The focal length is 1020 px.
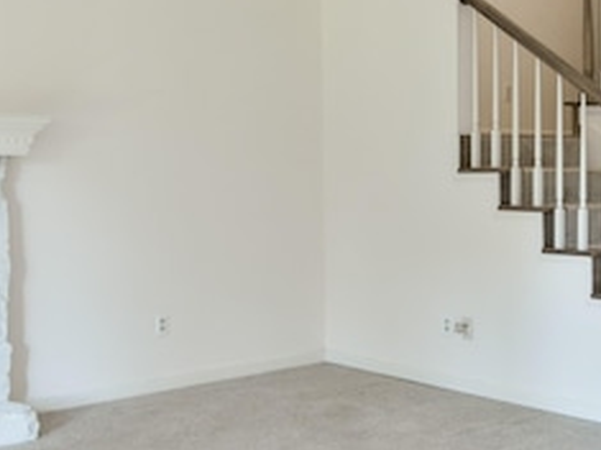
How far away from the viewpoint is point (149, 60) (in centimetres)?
520

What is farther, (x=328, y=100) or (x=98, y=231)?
(x=328, y=100)

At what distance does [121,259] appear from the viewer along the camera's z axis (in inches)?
202

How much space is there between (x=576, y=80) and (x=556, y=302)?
1050mm

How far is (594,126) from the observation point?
19.8 ft

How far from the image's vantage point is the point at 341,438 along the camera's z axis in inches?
172

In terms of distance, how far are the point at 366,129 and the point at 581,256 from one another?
1.57m

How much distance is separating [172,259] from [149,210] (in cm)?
29

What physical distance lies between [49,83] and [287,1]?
5.16ft

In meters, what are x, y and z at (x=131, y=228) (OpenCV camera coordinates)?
(-0.85, 0.02, 5.17)

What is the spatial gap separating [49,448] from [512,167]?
2.63 m

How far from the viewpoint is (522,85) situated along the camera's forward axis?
20.7ft

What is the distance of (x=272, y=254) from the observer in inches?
228

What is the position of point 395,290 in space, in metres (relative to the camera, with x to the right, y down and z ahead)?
(0.53, 0.36, 5.66)

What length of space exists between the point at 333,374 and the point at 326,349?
0.41 meters

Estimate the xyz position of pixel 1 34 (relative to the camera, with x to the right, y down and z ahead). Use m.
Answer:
(-1.37, -0.88, 4.67)

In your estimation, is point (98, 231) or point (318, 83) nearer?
point (98, 231)

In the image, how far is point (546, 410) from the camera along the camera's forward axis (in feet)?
15.8

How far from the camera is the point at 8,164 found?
473 centimetres

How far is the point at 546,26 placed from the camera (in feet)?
21.3
